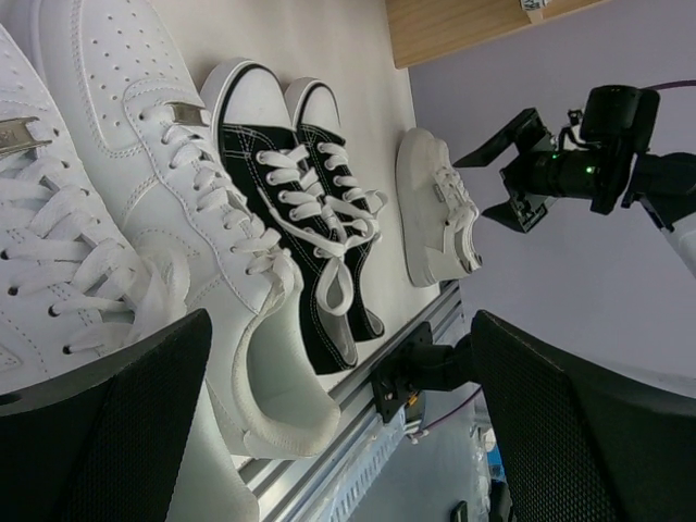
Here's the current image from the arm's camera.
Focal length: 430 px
Input: farther from camera: point (108, 250) or point (265, 195)?
Output: Point (265, 195).
Input: How far is point (314, 38) from where the picture was taken? I need it in centimetres.
Output: ~47 cm.
Input: Kindly provide the distance between point (108, 250) and point (578, 237). I need it in centimetres.
Output: ~77 cm.
Input: Tell me the distance from the viewpoint to point (141, 72). I need it in centimetres.
Output: ~21 cm.
Input: What's the as-the-crow-flies distance from point (141, 72) to point (314, 38)? I need it in centimetres.
Output: ~31 cm.
Input: Report the point-to-point distance between point (667, 53) and point (607, 87). I need it in centimetres.
Output: ~28 cm.
Input: Let me know whether point (607, 87) is farther from the camera than 20 cm. Write 1 for yes and 0 for no.
Output: 1
Input: Looking at this photo, what's the depth of point (667, 53)? I need it in centimetres.
Output: ~62 cm.
